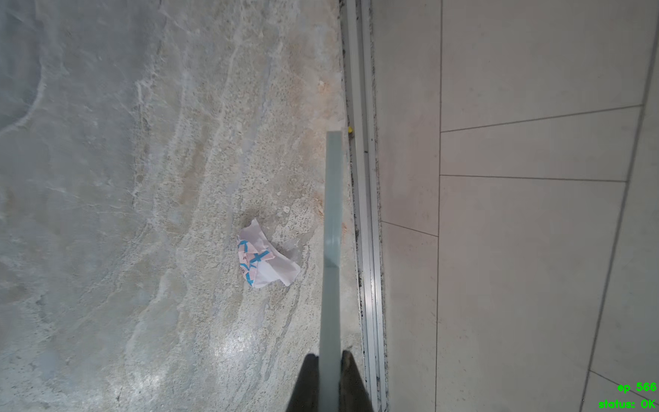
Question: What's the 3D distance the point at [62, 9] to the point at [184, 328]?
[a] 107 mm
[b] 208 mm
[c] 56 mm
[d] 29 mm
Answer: [b] 208 mm

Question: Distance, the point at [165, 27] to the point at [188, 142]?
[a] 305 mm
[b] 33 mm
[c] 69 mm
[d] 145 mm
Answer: [c] 69 mm

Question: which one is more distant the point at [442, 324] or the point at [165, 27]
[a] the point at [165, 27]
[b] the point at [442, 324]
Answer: [b] the point at [442, 324]

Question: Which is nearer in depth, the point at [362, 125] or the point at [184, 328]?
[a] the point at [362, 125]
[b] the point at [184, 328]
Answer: [b] the point at [184, 328]

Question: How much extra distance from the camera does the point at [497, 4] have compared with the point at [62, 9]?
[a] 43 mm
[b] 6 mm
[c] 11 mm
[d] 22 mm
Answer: [a] 43 mm

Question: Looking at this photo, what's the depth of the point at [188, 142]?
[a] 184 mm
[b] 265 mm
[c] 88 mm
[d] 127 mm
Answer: [a] 184 mm

